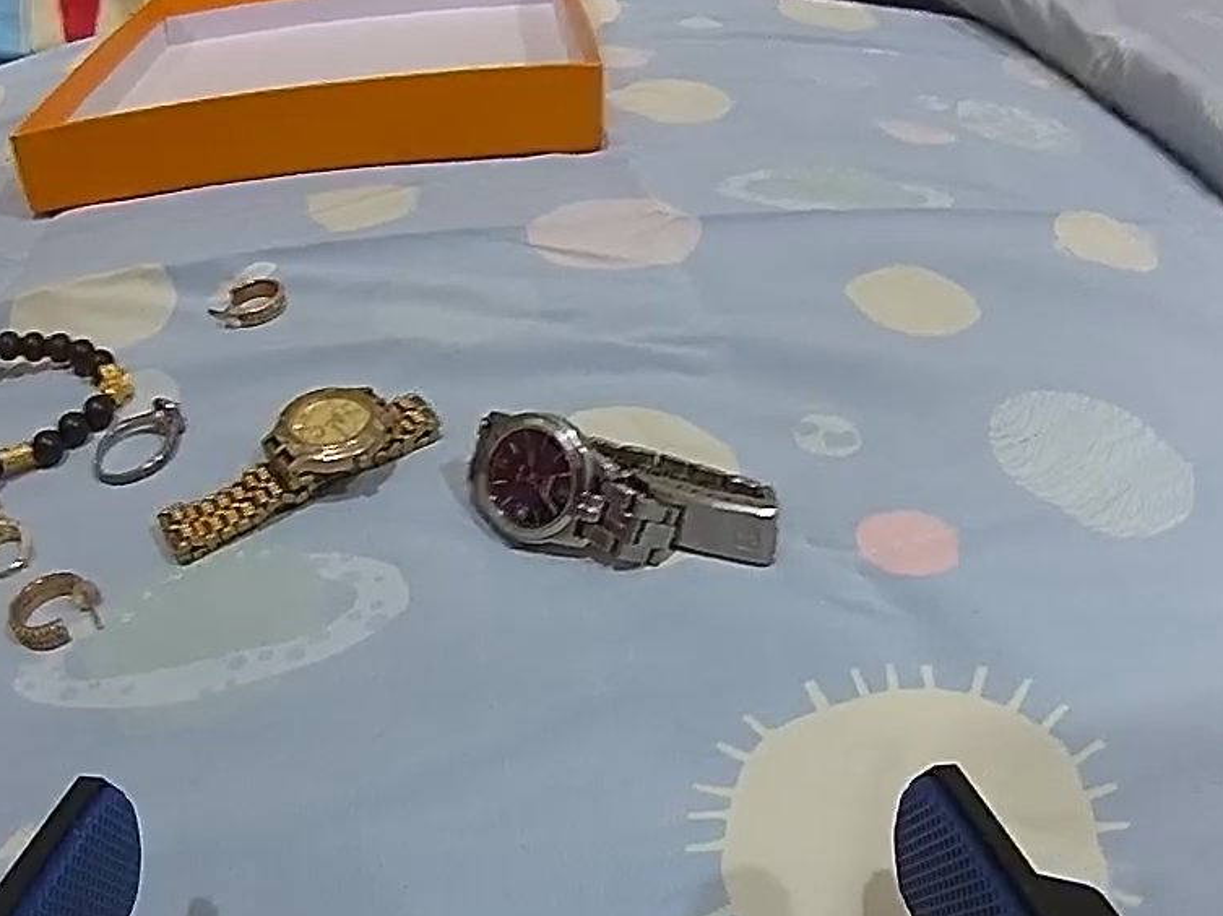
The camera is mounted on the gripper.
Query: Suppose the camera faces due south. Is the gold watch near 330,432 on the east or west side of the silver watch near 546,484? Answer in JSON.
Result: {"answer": "east"}
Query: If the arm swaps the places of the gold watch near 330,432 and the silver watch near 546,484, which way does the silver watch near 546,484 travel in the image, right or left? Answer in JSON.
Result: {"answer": "left"}
